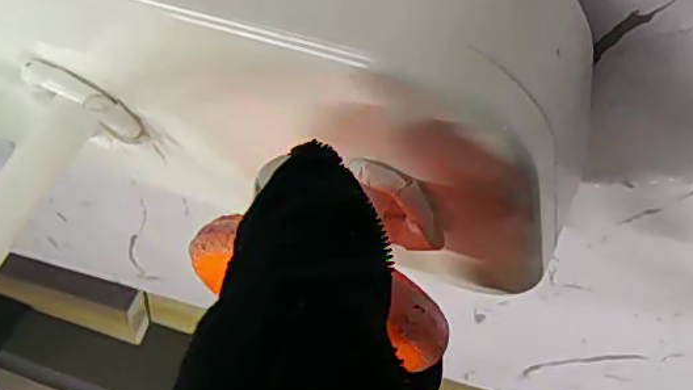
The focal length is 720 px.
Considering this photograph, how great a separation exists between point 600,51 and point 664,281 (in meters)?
0.091

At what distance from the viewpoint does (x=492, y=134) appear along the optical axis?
11.2 centimetres

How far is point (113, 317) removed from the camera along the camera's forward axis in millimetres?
894

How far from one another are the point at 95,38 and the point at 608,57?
0.311 feet

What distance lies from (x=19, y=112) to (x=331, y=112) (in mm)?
109

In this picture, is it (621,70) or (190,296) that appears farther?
(190,296)

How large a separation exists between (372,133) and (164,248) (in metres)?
0.350

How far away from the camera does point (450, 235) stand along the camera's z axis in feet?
0.461

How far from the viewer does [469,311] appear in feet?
0.972

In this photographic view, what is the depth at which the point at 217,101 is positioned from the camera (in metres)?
0.145

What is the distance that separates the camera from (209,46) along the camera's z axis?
0.425 feet

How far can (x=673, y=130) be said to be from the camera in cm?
13.9

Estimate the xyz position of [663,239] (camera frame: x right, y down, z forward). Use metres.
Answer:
(0.083, 0.011, 0.176)

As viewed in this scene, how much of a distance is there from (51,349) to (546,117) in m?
0.915

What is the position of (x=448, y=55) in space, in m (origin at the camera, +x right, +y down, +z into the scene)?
(0.016, -0.021, 0.110)

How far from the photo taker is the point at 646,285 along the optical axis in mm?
202

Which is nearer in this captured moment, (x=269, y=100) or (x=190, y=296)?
(x=269, y=100)

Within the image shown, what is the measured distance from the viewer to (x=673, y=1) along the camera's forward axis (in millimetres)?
114

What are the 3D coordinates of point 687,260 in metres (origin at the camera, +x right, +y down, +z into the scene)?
(0.090, 0.017, 0.177)
